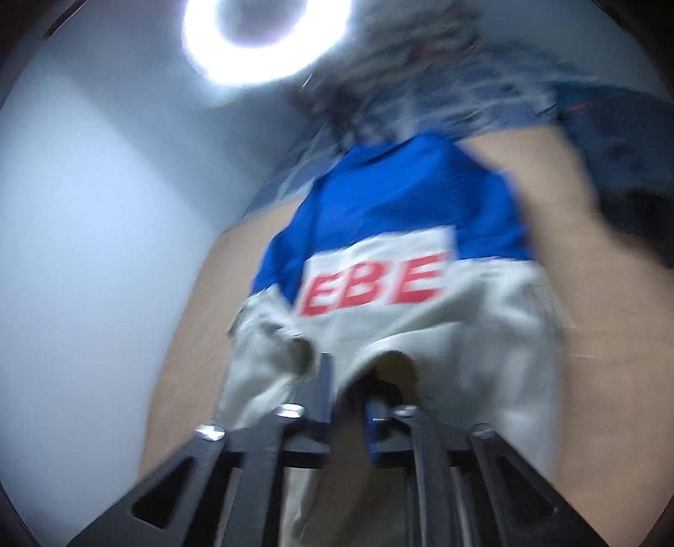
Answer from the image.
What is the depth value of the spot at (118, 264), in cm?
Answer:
33.0 centimetres, roughly.
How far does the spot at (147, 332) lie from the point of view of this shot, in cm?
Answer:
It's 37.2 centimetres away.
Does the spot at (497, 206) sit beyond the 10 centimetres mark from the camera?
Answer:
Yes.
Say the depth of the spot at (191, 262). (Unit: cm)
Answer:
Roughly 45.9 centimetres.
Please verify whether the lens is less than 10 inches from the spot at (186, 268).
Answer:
No.
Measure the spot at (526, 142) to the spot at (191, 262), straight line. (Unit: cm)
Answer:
roughly 59.3 centimetres
